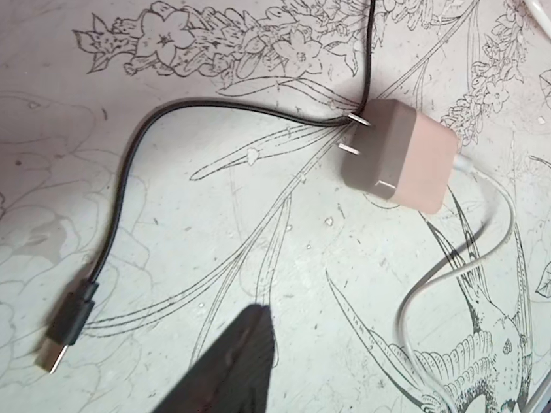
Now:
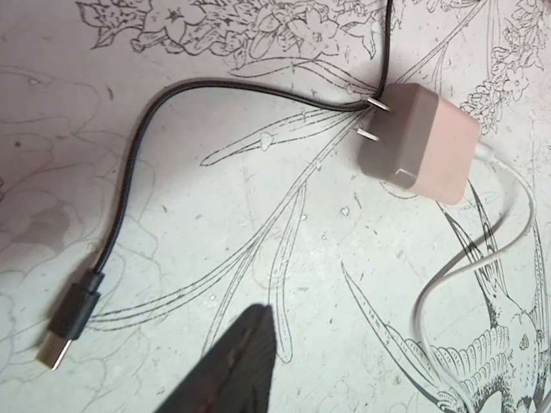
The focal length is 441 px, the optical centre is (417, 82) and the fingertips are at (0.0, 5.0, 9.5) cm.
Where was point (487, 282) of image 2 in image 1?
[469, 288]
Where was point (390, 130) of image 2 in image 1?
[371, 144]
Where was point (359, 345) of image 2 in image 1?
[343, 350]
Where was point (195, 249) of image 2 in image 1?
[184, 259]
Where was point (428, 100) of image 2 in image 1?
[406, 114]
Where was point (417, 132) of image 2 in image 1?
[396, 146]
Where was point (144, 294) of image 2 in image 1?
[136, 302]
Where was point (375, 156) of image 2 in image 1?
[357, 169]
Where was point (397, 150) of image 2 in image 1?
[377, 163]
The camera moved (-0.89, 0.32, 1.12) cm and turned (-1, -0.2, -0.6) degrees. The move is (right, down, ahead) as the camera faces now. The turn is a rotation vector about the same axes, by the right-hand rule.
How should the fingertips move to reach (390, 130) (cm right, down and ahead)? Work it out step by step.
Same point in image 1: (371, 144)
Lens distortion: small
Without the rotation = (371, 144) rotated by (1, 0.2, 0.6) degrees = (372, 136)
Shift in x = 372 - 390 = -18 px
Pixels from centre = 372 - 417 = -45 px
Depth = (focal length · move right - pixels from centre · move ahead) / shift = (441 · (-0.89) - (-45) · 1.12) / (-18) = (-392.49 - (-50.4)) / (-18) = -342.09 / (-18) = 19.0 cm
Right of the camera ≈ -1.1 cm
Down from the camera ≈ 1.9 cm
From the fingertips = (right, down, depth) - fingertips = (-1.1, 1.9, 19.0) - (0.0, 5.0, 9.5) = (-1.1, -3.1, 9.5) cm
Would closing now pinch that exact spot? no
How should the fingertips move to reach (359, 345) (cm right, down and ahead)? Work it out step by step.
Same point in image 1: (343, 350)
Lens distortion: small
Without the rotation = (343, 350) rotated by (1, 0.2, 0.6) degrees = (343, 339)
Shift in x = 343 - 359 = -16 px
Pixels from centre = 343 - 417 = -74 px
Depth = (focal length · move right - pixels from centre · move ahead) / shift = (441 · (-0.89) - (-74) · 1.12) / (-16) = (-392.49 - (-82.88)) / (-16) = -309.61 / (-16) = 19.4 cm
Right of the camera ≈ -2.5 cm
Down from the camera ≈ 10.9 cm
From the fingertips = (right, down, depth) - fingertips = (-2.5, 10.9, 19.4) - (0.0, 5.0, 9.5) = (-2.5, 5.9, 9.9) cm
Would closing now pinch that exact spot? no
